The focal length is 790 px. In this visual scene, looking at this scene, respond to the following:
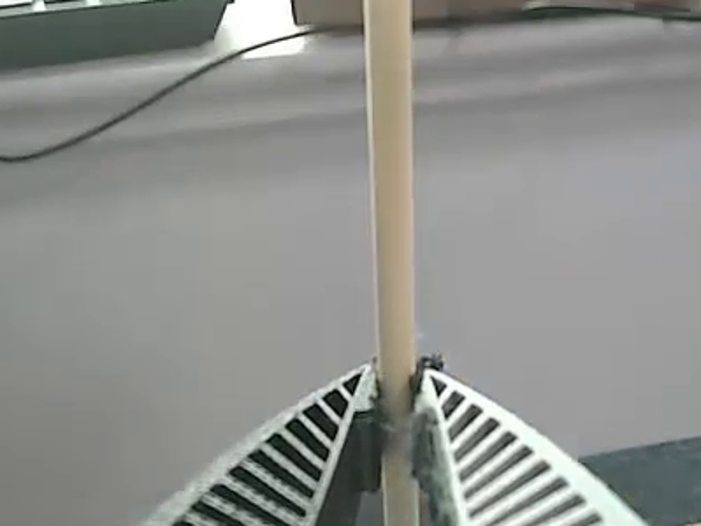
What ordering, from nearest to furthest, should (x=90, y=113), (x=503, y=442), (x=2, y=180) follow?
(x=503, y=442) → (x=90, y=113) → (x=2, y=180)

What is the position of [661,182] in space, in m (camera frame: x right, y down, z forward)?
(0.154, -0.040, 0.384)

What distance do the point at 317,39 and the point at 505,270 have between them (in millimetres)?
155

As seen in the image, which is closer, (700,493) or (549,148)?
(549,148)

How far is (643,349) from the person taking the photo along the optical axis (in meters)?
0.436

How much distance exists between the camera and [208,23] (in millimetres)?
316

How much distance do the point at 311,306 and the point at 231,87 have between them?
127 millimetres

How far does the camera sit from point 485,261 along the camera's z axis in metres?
0.396

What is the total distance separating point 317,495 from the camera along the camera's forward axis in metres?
0.104

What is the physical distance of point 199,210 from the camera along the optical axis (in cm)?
36.6

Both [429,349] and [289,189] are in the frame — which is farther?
[429,349]

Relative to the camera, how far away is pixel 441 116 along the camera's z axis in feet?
1.158

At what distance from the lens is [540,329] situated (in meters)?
0.421

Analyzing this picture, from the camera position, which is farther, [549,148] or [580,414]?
[580,414]

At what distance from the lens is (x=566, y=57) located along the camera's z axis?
0.319 metres

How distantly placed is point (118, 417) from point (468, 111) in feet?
0.771

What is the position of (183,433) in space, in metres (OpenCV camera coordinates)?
(-0.088, 0.090, 0.428)

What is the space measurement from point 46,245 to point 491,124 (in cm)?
20.7

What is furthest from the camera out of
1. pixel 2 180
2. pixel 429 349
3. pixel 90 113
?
pixel 429 349

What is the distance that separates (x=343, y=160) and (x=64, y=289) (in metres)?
0.143

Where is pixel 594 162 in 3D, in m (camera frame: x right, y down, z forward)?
(0.117, -0.048, 0.374)

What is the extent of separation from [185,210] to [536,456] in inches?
11.20

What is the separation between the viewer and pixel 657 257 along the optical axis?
40.6cm
